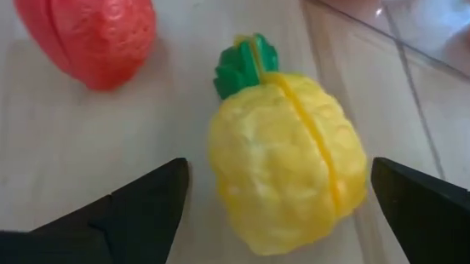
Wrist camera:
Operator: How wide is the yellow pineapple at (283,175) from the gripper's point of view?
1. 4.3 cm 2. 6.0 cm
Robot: 1
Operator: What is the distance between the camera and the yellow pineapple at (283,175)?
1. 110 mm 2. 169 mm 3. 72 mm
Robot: 3
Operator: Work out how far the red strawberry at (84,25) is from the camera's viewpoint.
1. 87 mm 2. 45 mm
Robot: 1
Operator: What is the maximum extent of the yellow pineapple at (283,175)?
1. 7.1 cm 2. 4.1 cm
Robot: 1
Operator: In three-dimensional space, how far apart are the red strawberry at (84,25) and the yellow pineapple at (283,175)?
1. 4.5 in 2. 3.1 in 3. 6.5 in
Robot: 2
